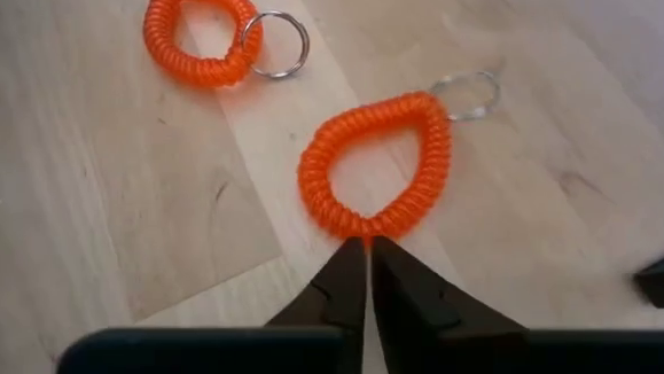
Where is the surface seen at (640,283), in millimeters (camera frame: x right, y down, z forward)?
(93, 29, 111)

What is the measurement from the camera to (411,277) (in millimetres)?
77

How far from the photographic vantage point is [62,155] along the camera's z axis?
129mm

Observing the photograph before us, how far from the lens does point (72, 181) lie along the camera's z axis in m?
0.125

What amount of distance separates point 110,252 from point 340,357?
0.109 metres

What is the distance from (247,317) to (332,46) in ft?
0.345

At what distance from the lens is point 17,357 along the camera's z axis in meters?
0.105

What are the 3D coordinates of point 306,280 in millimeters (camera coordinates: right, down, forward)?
(-8, 29, 115)

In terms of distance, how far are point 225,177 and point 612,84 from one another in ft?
0.499

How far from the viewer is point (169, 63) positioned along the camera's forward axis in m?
0.134

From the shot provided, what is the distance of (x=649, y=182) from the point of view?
5.08 inches

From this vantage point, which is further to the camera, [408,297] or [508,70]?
[508,70]

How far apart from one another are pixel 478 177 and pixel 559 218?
29mm

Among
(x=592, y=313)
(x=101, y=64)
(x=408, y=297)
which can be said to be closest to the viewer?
(x=408, y=297)

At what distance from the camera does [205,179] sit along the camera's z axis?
0.127 meters

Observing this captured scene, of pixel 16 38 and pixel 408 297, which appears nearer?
pixel 408 297

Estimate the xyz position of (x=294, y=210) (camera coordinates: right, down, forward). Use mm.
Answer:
(-13, 8, 123)

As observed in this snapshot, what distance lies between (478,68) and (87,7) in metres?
0.163

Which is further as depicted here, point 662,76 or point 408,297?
point 662,76

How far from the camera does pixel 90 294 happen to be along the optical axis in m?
0.112

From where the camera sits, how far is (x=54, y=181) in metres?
0.125

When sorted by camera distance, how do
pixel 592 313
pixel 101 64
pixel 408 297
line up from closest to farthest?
pixel 408 297 → pixel 592 313 → pixel 101 64
